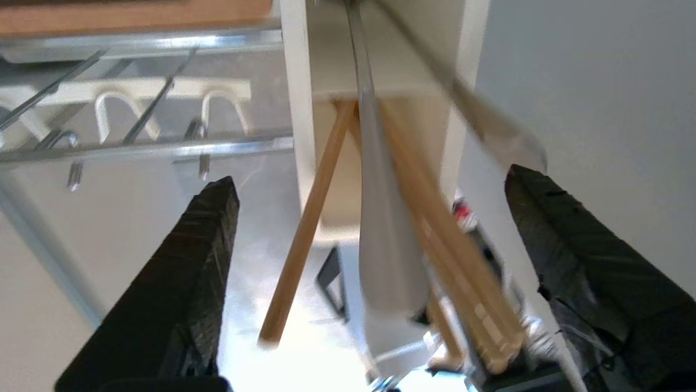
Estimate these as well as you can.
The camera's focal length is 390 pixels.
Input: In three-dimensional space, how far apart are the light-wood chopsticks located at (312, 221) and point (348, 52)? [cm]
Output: 8.2 centimetres
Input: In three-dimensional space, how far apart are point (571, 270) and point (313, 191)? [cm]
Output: 10.8 centimetres
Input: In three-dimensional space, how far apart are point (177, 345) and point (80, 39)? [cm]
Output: 13.8 centimetres
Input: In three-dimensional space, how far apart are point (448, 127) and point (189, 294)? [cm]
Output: 14.5 centimetres
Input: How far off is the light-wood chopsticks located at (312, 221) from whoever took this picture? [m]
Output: 0.163 metres
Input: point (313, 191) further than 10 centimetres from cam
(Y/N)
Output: Y
